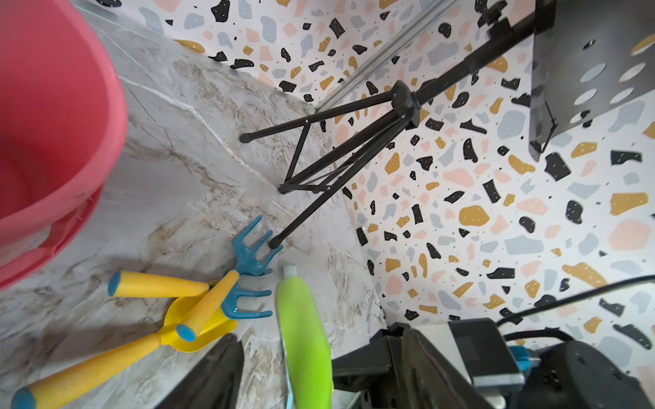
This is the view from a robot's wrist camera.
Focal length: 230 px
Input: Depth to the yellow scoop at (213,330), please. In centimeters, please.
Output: 32.0 cm.
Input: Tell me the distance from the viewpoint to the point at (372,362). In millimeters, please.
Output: 181 mm.
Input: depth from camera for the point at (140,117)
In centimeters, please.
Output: 33.7 cm.
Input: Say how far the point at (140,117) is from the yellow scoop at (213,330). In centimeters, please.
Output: 30.7 cm.
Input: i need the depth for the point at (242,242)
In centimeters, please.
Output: 39.3 cm.
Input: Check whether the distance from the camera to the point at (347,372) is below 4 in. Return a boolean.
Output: False
